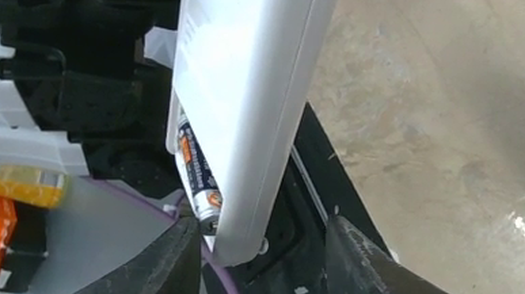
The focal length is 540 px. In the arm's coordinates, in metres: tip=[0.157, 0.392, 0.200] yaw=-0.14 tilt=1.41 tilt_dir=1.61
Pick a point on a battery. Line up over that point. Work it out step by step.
Battery: at (206, 201)
Going straight down, the gripper lands at: (262, 226)
Error right in the image ≈ 0.000 m
Error up in the image ≈ 0.002 m
Image right, in the arm's axes = (cos(yaw), sin(yaw)) = (cos(-0.14), sin(-0.14)) = (0.990, -0.140)
Image up, in the arm's axes = (-sin(yaw), cos(yaw)) = (0.140, 0.990)
Move = error right * image right + error up * image up = 0.000 * (0.990, -0.140) + 0.002 * (0.140, 0.990) = (0.000, 0.002) m
New position = tip + move = (0.157, 0.392) + (0.000, 0.002) = (0.157, 0.394) m
Distance to move = sqrt(0.000^2 + 0.002^2) = 0.002 m
Lined up before moving (within 0.02 m)? 0.002 < 0.02, so yes
